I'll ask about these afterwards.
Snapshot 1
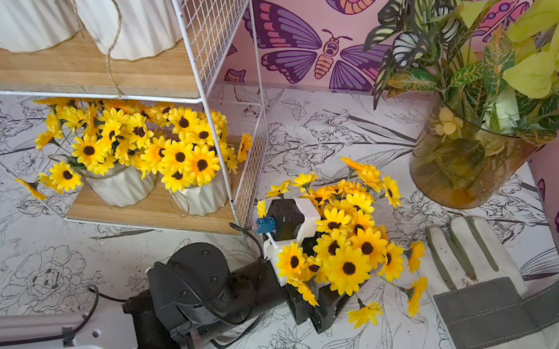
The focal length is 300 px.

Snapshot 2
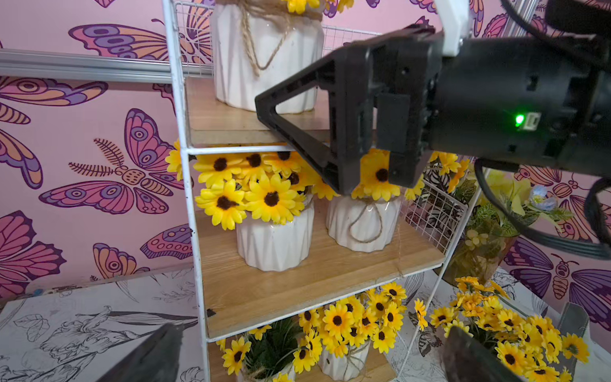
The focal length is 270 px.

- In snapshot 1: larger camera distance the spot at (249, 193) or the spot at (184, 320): The spot at (249, 193)
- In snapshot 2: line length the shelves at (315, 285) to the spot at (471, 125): 21.7 centimeters
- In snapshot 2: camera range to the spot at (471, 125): 12.3 centimeters
